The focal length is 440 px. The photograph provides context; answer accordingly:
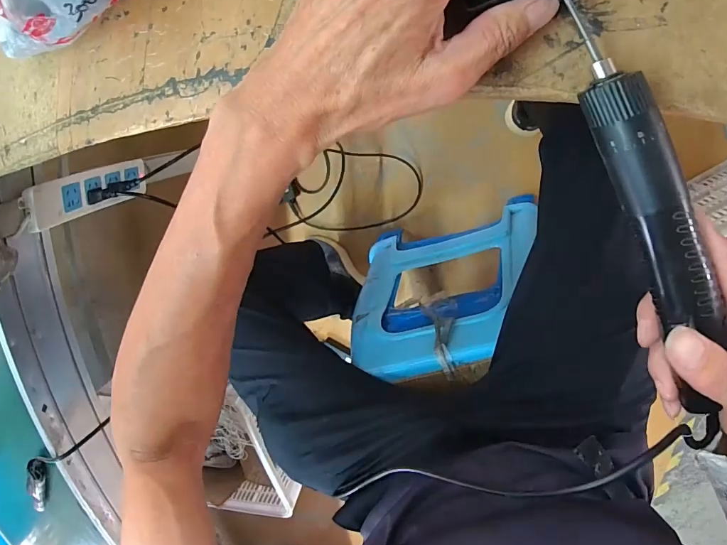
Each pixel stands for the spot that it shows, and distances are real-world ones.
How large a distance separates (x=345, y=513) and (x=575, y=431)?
26.4 centimetres

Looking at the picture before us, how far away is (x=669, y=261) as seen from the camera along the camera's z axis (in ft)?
0.563

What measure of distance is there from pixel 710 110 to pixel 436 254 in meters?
0.632

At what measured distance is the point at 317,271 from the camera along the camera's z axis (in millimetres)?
865

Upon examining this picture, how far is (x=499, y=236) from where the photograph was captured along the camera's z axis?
0.765 m

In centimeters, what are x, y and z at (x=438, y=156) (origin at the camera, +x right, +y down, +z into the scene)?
(16.1, -26.2, 95.7)

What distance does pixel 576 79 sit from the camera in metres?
0.182

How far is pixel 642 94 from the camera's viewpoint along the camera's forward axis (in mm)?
154

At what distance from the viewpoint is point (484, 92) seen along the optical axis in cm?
19.7

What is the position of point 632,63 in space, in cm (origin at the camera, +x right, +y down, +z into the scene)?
(12.6, -10.9, 17.0)

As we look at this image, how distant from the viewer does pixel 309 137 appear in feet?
0.587

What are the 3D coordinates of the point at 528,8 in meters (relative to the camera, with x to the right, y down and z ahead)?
(0.065, -0.120, 0.159)

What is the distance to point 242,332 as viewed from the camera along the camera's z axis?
532mm

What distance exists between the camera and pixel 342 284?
959mm

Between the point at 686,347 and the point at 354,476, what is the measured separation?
15.46 inches

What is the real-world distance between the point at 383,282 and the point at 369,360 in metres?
0.219

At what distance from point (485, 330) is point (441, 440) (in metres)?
0.158

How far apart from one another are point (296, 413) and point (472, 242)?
469mm
